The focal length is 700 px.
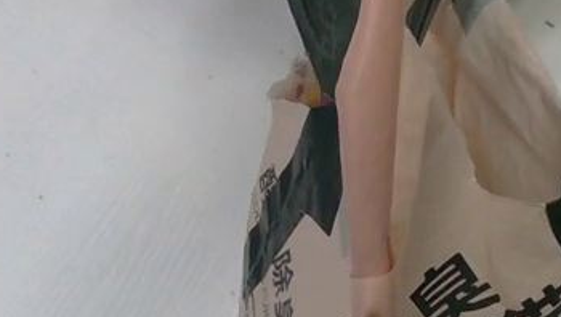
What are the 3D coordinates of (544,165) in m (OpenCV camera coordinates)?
(0.072, 0.001, 0.183)

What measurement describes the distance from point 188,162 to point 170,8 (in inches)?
3.66

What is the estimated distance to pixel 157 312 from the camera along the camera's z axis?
0.376 meters

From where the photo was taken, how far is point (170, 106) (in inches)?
16.22

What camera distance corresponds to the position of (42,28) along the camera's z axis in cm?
43.6

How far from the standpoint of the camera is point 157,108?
0.413 metres

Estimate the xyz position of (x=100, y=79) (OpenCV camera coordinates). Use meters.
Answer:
(-0.097, -0.042, 0.422)

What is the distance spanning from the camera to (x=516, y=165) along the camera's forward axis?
186 millimetres

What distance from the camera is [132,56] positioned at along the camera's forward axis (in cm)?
42.4

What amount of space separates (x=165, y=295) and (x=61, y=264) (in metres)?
0.058

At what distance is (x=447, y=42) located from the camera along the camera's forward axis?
19.6 centimetres

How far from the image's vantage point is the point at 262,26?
0.421 metres

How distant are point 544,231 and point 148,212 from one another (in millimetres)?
259

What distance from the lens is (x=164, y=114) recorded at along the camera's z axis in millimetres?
411

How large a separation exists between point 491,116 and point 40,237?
28.3 centimetres

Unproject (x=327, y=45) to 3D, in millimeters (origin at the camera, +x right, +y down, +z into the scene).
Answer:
(13, -29, 186)
